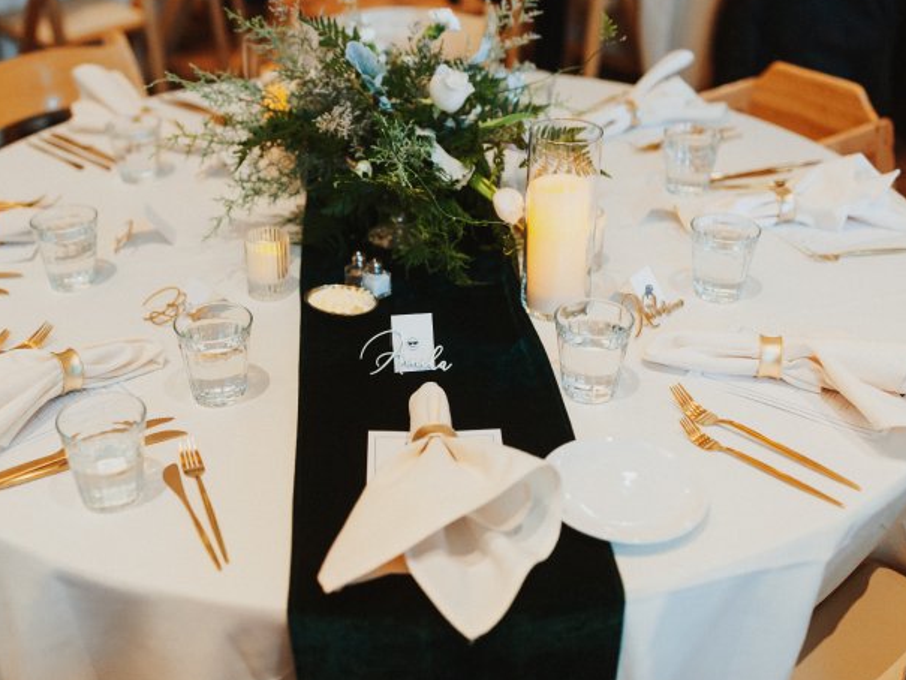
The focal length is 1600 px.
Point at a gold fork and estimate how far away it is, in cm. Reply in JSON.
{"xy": [755, 435], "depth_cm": 159.5}
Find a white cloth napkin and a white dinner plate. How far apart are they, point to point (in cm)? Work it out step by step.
White cloth napkin: at (831, 367), depth ≈ 163.0 cm
White dinner plate: at (626, 490), depth ≈ 150.2 cm
Gap across the image ≈ 25.1 cm
Depth gap = 163.0 - 150.2 = 12.8 cm
Total distance = √(gap across the image² + depth gap²) = √(25.1² + 12.8²) = 28.2 cm
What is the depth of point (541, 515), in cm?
145.9
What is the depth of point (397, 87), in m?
1.914
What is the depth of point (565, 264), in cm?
179.4
